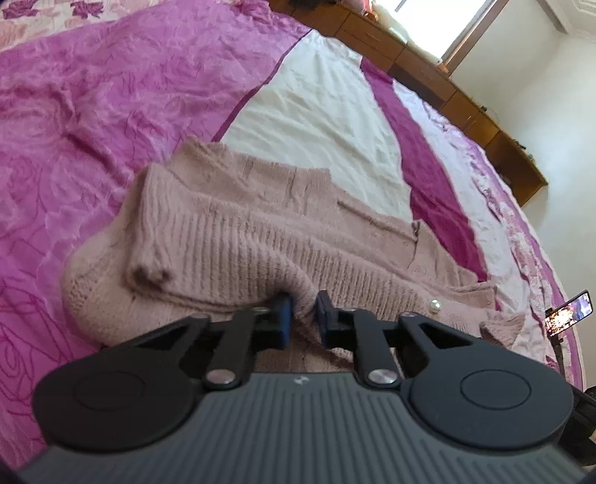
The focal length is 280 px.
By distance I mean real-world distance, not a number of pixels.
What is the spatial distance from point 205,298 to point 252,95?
321 mm

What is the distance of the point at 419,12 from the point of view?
1937 mm

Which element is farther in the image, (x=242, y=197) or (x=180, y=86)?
(x=180, y=86)

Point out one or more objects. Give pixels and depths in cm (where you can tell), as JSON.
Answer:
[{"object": "pearl button", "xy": [435, 306]}, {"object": "stand", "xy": [560, 355]}, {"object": "bed", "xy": [112, 112], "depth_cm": 20.8}, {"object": "pink knitted cardigan", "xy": [261, 238]}]

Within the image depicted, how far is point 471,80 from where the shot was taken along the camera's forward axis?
2.232 metres

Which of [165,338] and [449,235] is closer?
[165,338]

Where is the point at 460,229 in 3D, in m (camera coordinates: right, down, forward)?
(0.287, 0.000, 0.445)

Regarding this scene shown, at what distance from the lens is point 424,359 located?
0.066 metres

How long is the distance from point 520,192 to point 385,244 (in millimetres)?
2474

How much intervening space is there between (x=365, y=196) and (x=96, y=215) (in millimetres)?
314

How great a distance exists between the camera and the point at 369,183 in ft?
1.281

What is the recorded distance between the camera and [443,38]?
2.084 m

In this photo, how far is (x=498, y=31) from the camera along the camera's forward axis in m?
1.745

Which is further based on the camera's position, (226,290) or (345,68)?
(345,68)

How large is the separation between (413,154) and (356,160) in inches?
9.88

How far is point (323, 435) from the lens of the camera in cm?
4.3

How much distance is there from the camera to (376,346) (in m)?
0.074

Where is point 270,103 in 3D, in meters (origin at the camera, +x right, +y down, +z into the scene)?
(-0.047, -0.186, 0.379)
